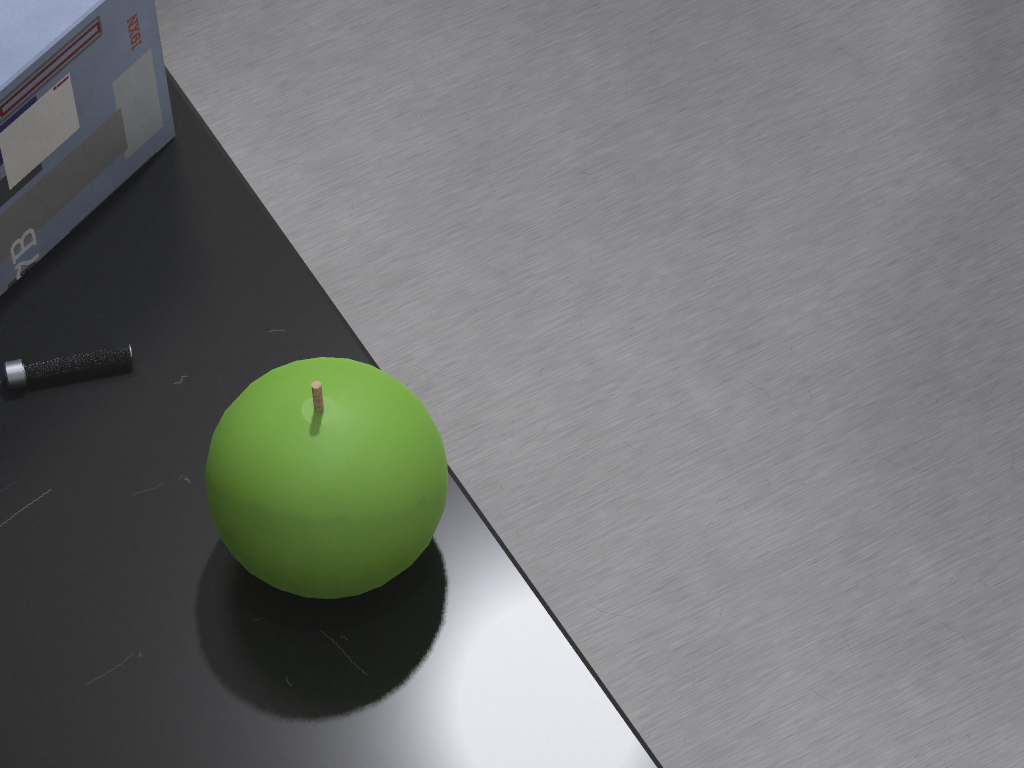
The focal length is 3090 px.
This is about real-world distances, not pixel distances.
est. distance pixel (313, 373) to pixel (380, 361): 1.155 m
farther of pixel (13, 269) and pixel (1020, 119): pixel (1020, 119)
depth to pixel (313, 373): 0.786 m
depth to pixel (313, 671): 0.797 m
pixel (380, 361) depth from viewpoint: 1.940 m
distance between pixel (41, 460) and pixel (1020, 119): 1.317 m
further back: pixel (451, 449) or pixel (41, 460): pixel (451, 449)
